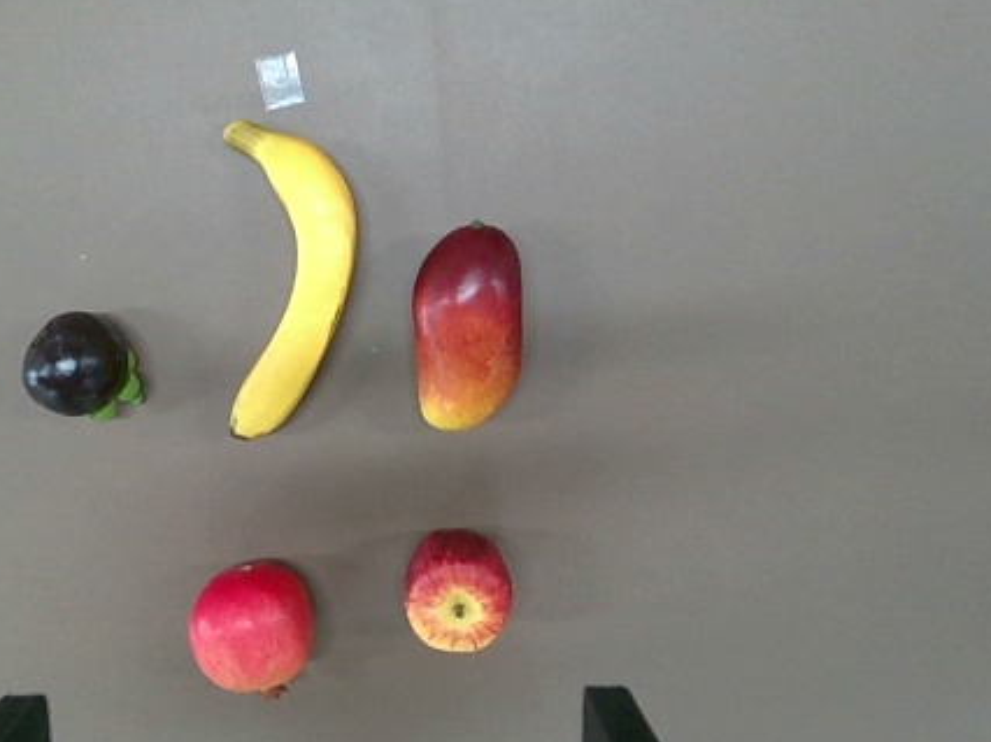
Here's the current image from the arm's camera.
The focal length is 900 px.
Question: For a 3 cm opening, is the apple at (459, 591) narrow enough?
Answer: No

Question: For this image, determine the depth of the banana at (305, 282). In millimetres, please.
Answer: Roughly 524 mm

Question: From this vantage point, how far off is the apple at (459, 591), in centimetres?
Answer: Roughly 54.2 cm

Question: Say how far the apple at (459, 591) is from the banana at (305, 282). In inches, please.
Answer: Roughly 8.1 in

